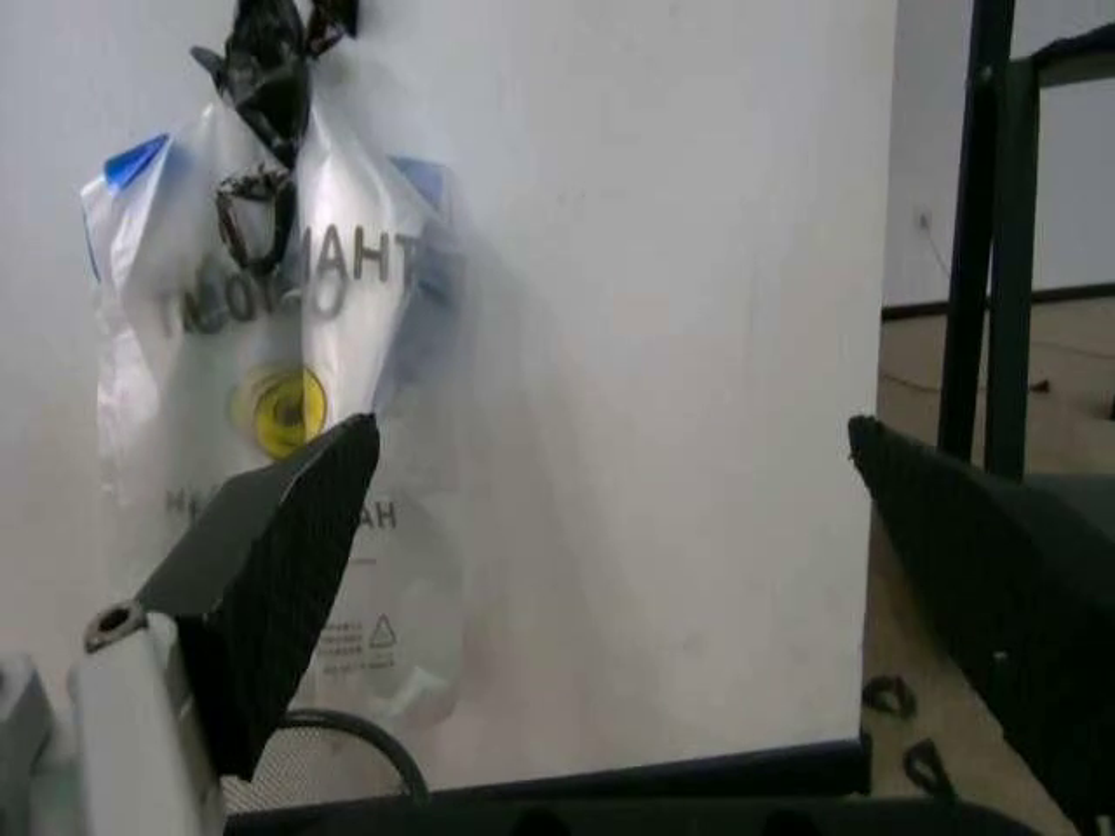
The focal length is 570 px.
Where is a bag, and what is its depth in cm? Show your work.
Pixel: (276, 300)
Endpoints: (99, 378), (450, 355)
Size in pixels = √((450 − 99)² + (378 − 355)²) = 352 px
Actual size ≈ 28.6 cm
Distance from the camera = focal length × actual size / size in pixels = 570 × 28.6 / 352 = 46.3 cm
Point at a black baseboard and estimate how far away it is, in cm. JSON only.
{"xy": [1086, 291], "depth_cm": 182.9}
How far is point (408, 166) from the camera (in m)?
0.463
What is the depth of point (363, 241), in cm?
40.3
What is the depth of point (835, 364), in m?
0.514
